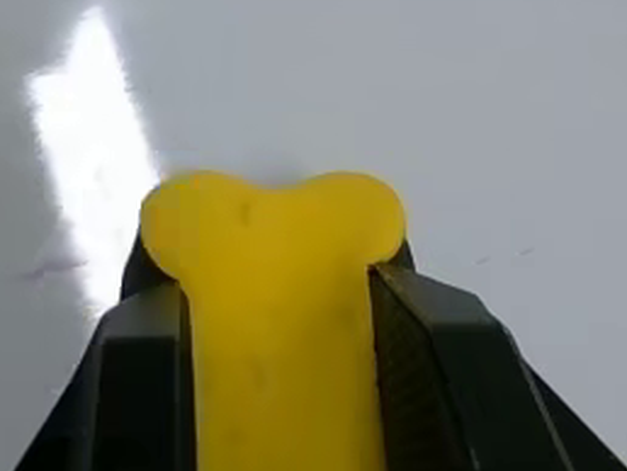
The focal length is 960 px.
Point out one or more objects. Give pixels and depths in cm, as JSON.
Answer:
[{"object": "yellow eraser", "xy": [278, 450], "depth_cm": 9.1}]

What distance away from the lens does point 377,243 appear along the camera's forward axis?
0.105 metres

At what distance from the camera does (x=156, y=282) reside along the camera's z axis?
3.98 inches

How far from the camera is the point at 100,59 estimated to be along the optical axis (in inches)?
5.20

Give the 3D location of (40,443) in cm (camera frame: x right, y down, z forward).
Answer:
(-2.1, 1.6, 7.2)

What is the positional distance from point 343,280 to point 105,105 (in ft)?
0.158

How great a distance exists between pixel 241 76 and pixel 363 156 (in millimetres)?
21

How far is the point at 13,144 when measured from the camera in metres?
0.126

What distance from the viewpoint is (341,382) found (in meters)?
0.096

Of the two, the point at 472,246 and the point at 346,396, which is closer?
the point at 346,396

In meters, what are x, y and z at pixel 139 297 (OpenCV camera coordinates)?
(-0.017, 0.006, 0.095)

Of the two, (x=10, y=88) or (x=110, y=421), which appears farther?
(x=10, y=88)

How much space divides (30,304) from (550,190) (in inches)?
2.84

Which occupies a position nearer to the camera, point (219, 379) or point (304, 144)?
point (219, 379)

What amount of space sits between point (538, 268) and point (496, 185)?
0.041 feet

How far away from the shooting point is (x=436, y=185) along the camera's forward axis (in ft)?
0.444

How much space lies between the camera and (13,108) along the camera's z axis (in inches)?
5.02

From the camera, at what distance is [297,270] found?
0.102 metres
